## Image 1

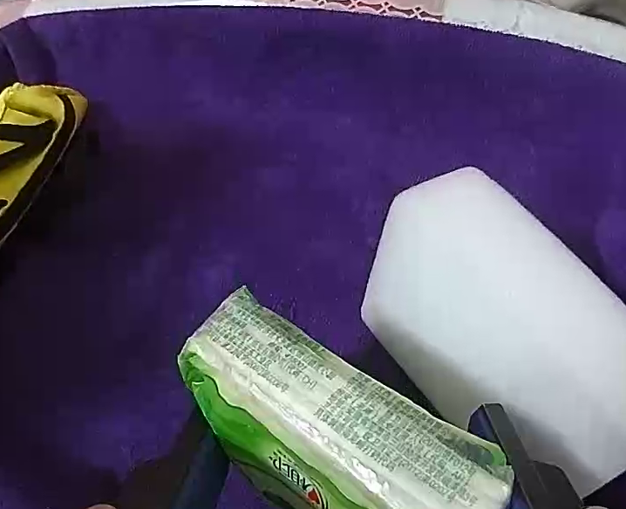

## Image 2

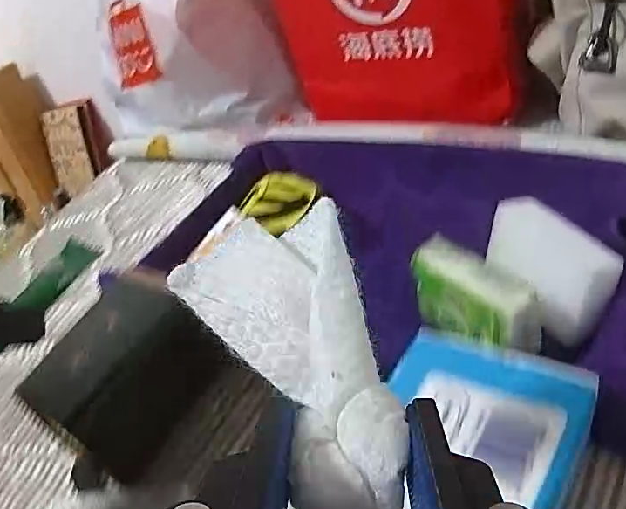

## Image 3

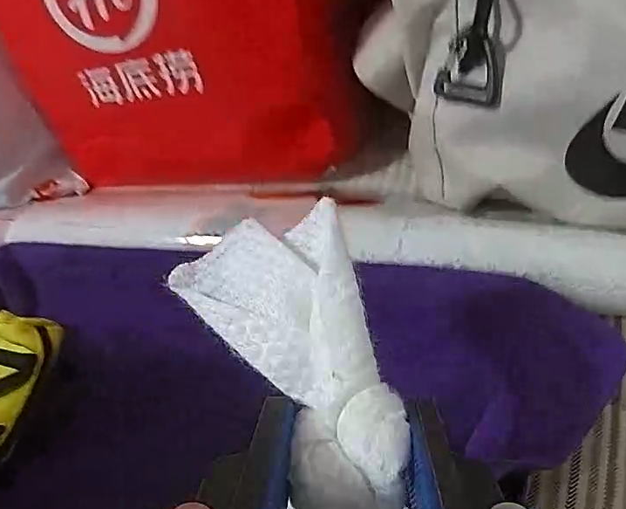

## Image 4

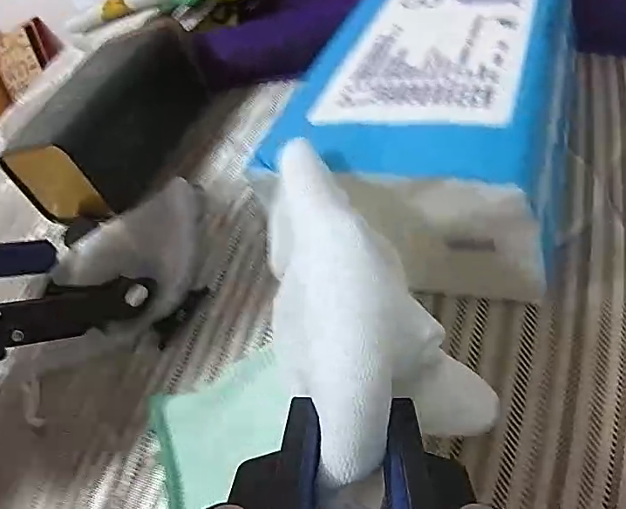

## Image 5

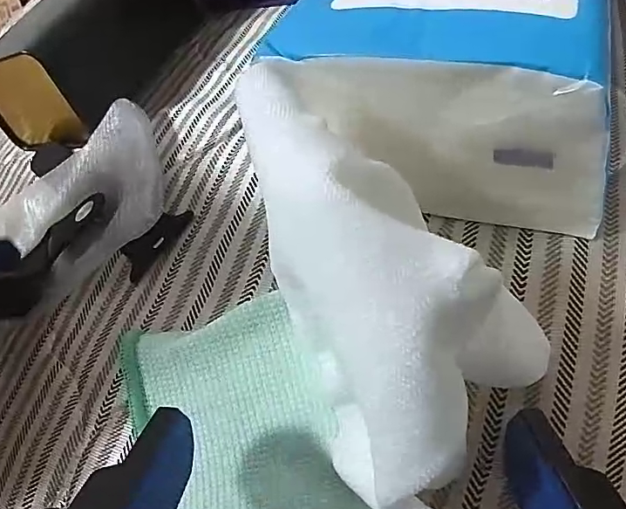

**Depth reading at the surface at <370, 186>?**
9.4 cm

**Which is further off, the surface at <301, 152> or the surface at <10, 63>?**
the surface at <10, 63>

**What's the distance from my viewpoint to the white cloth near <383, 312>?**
8.7 cm

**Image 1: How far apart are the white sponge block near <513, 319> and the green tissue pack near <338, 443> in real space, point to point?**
4.4 cm

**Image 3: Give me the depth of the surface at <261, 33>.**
26.5 cm

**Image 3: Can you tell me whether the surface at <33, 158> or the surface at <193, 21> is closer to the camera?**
the surface at <193, 21>

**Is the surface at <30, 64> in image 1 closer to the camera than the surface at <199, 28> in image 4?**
yep

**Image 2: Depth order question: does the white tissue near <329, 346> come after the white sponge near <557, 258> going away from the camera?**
nope

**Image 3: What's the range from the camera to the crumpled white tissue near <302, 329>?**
12.6 cm

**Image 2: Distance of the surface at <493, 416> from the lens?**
20.0 cm

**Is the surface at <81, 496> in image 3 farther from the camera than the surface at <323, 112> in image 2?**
nope

